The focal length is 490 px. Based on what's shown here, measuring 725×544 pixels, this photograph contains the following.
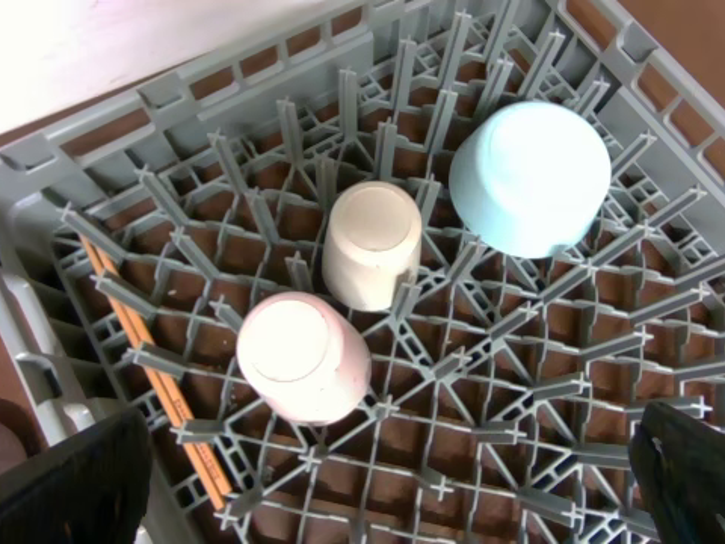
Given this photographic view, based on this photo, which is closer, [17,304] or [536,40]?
[17,304]

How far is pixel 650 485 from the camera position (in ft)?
0.289

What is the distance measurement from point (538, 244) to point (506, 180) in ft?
0.199

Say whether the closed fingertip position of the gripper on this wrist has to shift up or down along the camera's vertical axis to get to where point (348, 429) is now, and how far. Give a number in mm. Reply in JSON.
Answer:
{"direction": "down", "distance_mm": 81}

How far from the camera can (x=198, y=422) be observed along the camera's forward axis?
33.8cm

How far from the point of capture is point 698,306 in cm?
38.7

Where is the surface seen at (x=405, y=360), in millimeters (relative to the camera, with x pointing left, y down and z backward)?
(-33, 67, -370)

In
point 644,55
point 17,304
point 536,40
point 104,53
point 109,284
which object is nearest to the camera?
point 17,304

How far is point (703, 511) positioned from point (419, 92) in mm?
422

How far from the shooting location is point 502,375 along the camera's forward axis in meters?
0.374

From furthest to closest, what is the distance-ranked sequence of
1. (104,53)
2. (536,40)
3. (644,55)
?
(536,40) → (104,53) → (644,55)

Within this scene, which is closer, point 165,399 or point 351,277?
point 351,277

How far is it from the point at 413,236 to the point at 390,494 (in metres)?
0.189

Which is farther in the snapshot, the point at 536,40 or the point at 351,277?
the point at 536,40

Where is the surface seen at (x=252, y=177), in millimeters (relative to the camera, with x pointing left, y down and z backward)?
(92, -80, -421)

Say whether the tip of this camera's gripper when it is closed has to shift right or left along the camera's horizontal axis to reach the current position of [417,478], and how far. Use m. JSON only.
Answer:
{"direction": "right", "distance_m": 0.035}

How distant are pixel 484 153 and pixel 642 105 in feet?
0.532

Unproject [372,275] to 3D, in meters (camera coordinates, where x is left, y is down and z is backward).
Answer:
(-0.007, 0.002, -0.311)

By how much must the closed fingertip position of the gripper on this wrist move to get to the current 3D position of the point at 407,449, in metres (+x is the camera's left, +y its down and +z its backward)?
(-0.029, 0.097, -0.266)

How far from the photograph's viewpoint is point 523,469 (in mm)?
355

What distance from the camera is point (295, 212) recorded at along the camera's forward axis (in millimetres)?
408

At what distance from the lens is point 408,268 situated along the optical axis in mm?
317

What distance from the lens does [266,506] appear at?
13.67 inches

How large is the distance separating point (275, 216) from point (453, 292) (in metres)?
0.156

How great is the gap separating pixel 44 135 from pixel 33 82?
0.395 feet

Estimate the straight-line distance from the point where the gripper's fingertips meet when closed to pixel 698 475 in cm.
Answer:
5.3

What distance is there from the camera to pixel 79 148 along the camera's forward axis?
14.27 inches
